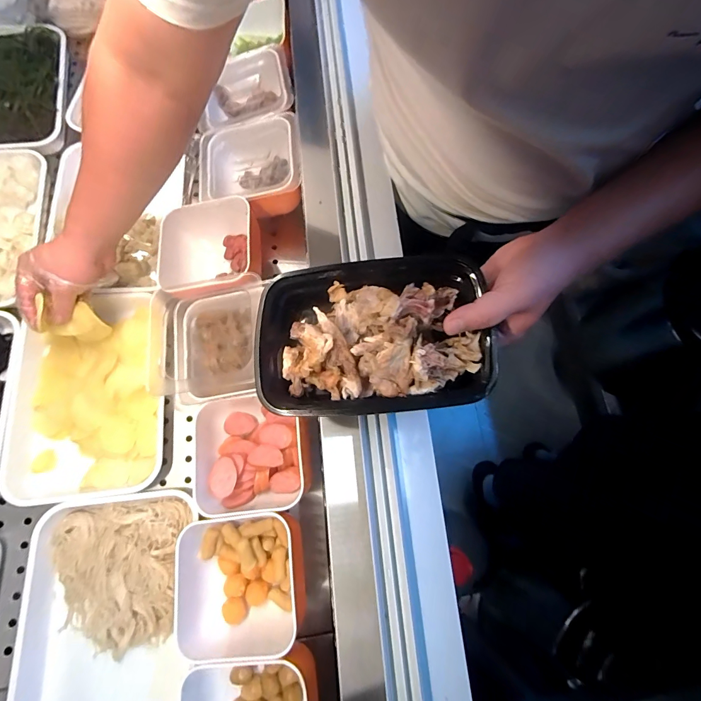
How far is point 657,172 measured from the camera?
29.1 cm

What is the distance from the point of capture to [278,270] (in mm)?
667

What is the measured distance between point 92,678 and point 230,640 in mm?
195

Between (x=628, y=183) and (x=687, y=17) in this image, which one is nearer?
(x=687, y=17)

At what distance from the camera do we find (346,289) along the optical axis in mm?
359

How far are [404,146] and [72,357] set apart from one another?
58.0 cm

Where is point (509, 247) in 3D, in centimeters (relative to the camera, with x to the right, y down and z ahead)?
(15.4, -10.0, 34.9)

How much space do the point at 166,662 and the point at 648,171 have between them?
79.1cm

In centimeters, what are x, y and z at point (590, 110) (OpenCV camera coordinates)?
(17.9, -17.9, 26.5)

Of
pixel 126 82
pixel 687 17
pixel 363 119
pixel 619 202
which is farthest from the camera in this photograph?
pixel 363 119

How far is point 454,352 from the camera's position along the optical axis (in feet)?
1.06

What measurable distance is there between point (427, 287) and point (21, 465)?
2.038 ft

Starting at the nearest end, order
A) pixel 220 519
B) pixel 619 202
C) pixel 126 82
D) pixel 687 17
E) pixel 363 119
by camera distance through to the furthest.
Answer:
1. pixel 687 17
2. pixel 619 202
3. pixel 126 82
4. pixel 220 519
5. pixel 363 119

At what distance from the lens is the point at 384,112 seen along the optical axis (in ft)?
1.29

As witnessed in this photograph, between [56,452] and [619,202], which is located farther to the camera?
[56,452]

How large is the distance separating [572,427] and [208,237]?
1.46 meters

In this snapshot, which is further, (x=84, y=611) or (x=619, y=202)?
(x=84, y=611)

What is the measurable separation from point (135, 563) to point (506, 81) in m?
0.66

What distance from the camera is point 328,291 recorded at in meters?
0.36

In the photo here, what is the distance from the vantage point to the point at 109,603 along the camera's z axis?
49.3cm

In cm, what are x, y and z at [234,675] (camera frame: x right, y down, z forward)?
(-15.0, 42.1, 48.7)

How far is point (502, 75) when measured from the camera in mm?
241

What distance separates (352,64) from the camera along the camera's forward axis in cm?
52.2
